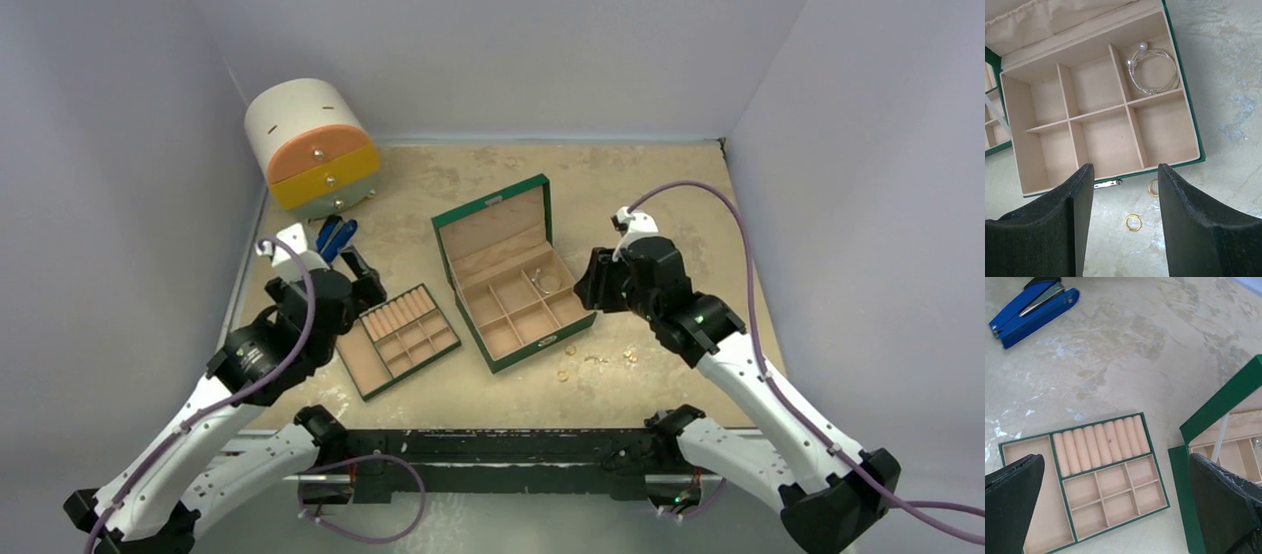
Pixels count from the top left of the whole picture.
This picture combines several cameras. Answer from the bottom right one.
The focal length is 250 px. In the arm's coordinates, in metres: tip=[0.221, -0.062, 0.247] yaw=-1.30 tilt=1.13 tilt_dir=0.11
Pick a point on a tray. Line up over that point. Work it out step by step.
Tray: at (1110, 487)
Spot straight below the gripper: (1070, 476)
Gap right in the image ~ 0.063 m
Gap up in the image ~ -0.014 m
Image right, in the arm's axes = (cos(yaw), sin(yaw)) = (cos(-1.30), sin(-1.30)) = (0.267, -0.964)
Image up, in the arm's axes = (-sin(yaw), cos(yaw)) = (0.964, 0.267)
Move = gap right * image right + gap up * image up = 0.063 * (0.267, -0.964) + (-0.014) * (0.964, 0.267) = (0.003, -0.064) m
New position = tip + move = (0.221, -0.062) + (0.003, -0.064) = (0.224, -0.126) m
Distance to move = sqrt(0.003**2 + (-0.064)**2) = 0.064 m
Lined up before moving (within 0.02 m)? 0.064 >= 0.02, so no
